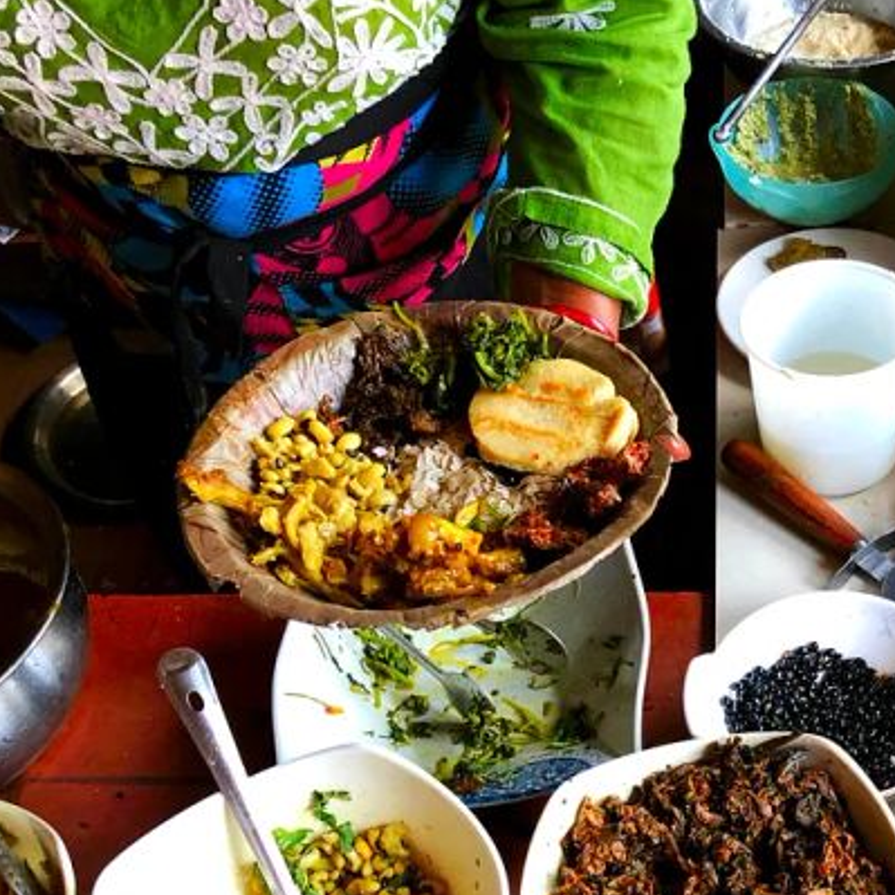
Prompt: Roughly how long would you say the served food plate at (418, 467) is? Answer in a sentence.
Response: Physically, the served food plate at (418, 467) is about 22.5 cm in length.

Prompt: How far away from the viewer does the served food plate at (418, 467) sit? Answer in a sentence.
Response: Relative to the camera, the served food plate at (418, 467) sits at a depth of 95.4 cm.

